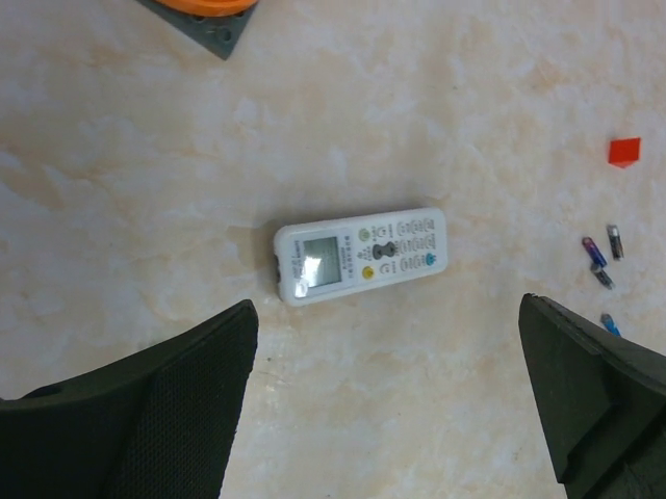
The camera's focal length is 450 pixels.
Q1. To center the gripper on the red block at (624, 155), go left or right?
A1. right

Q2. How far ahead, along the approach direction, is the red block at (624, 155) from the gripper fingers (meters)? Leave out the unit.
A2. 0.310

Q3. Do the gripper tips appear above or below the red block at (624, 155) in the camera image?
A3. below

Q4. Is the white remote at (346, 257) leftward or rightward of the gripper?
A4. left

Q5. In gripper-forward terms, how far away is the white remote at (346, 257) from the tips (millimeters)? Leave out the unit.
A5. 100

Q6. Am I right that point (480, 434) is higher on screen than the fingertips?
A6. no

